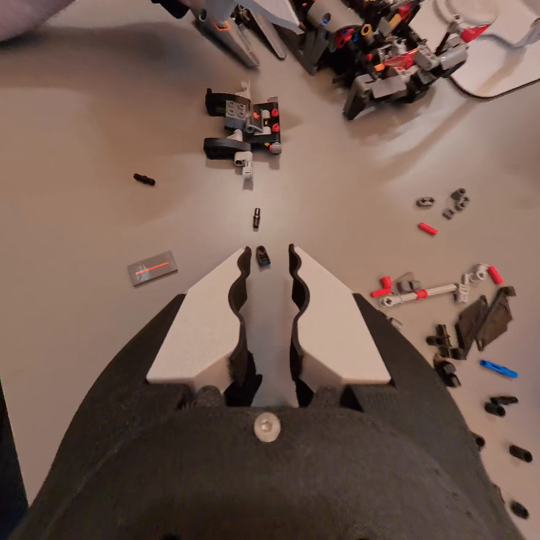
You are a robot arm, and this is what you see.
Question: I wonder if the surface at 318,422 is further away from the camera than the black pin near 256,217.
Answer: No.

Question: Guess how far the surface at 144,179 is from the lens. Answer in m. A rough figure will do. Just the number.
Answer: 0.18

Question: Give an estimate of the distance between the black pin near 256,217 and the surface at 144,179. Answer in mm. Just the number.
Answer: 96

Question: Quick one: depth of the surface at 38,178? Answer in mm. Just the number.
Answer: 181

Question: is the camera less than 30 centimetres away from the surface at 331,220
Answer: Yes.

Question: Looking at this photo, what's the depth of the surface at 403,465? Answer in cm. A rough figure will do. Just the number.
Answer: 4

